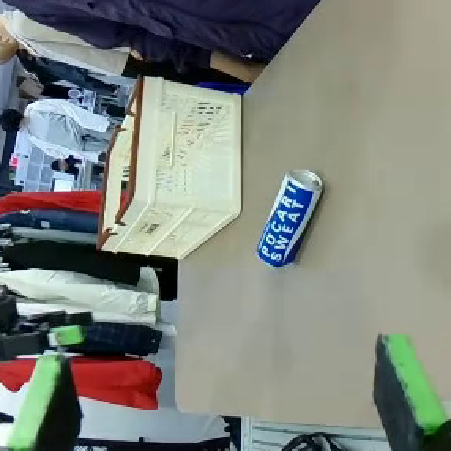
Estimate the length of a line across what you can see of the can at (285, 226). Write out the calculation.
Real size ≈ 13.7 cm
Endpoints: (271, 263), (308, 171)
Apparent size = √((308 - 271)² + (263 - 171)²) = 99 px
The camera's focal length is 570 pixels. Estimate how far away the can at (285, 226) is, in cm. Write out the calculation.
Distance = focal length · real size / apparent size = 570 · 13.7 / 99 = 78.9 cm
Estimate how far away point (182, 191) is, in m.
0.987
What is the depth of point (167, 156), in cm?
100.0
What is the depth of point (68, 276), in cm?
216.2
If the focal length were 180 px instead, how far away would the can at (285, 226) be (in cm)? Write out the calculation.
Distance = focal length · real size / apparent size = 180 · 13.7 / 99 = 24.9 cm
